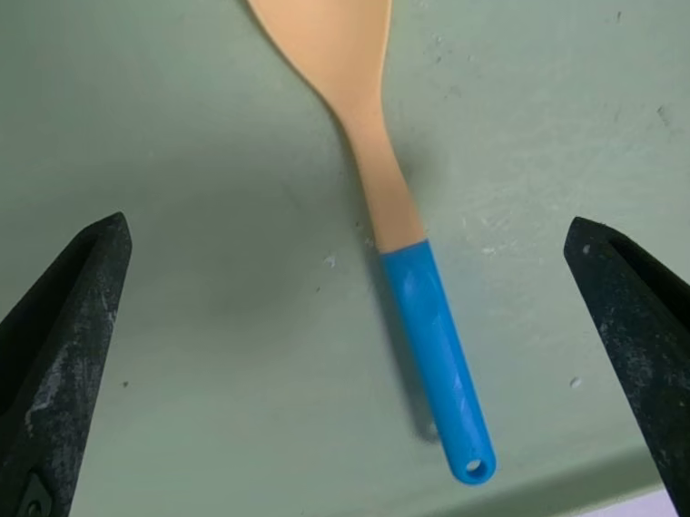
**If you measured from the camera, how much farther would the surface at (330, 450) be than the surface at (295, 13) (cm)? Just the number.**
3.7

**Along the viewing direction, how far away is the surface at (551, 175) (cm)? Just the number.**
18.1

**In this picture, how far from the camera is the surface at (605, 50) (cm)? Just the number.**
17.4

